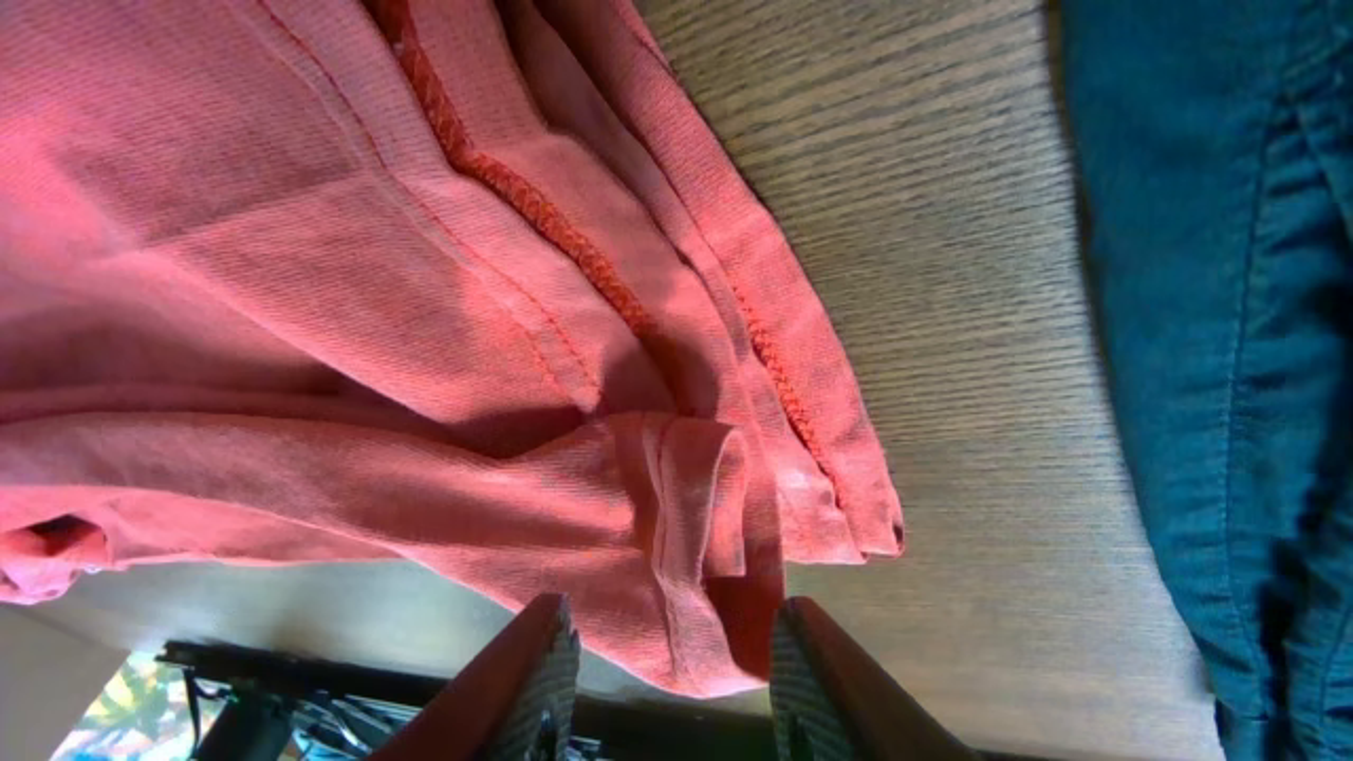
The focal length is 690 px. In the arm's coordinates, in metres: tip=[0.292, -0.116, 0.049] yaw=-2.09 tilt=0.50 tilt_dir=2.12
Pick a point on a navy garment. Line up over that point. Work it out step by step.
Navy garment: pixel (1210, 81)
Going straight down, the gripper lands at: (715, 465)
Offset right in the picture: about 0.047 m
Offset up in the picture: about 0.060 m
Picture right, in the arm's axes = (cos(yaw), sin(yaw)) = (cos(-2.09), sin(-2.09)) = (-0.496, -0.868)
Picture up, in the arm's axes = (-sin(yaw), cos(yaw)) = (0.868, -0.496)
Move = offset right * picture right + offset up * picture up = 0.047 * (-0.496, -0.868) + 0.060 * (0.868, -0.496) = (0.029, -0.071) m
Goal = tip + move = (0.292, -0.116) + (0.029, -0.071) = (0.321, -0.187) m
Length of the move = sqrt(0.029^2 + (-0.071)^2) = 0.077 m
Lined up before moving (within 0.02 m)? 0.077 >= 0.02, so no
